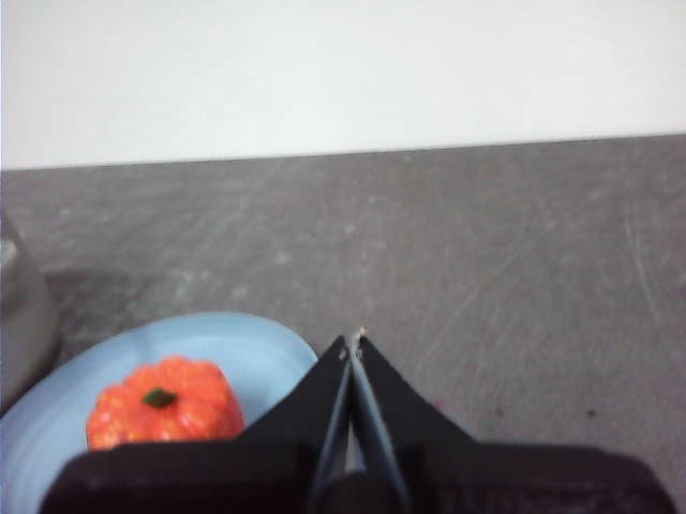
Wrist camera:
**i need the depth for the plate at x=65, y=412
Answer in cm. Use a full sentence.**
The image puts the plate at x=65, y=412 at a depth of 32.4 cm.

**Where along the depth axis is the pumpkin at x=163, y=404, counting from the camera in cm? Use a full sentence.**
The pumpkin at x=163, y=404 appears at a camera distance of 25.2 cm.

**Give me the range from the camera to the point at x=286, y=125. Answer in cm. Use a full sentence.**
The range from the camera to the point at x=286, y=125 is 78.1 cm.

**What's the distance between the point at x=627, y=411 and the pumpkin at x=163, y=404 in cm? Use a full sentence.**
distance from the point at x=627, y=411 to the pumpkin at x=163, y=404 is roughly 26.6 cm

**Farther one, the point at x=311, y=168 or the point at x=627, y=411? Use a full sentence.**
As for the point at x=311, y=168 and the point at x=627, y=411, the farther away is the point at x=311, y=168.

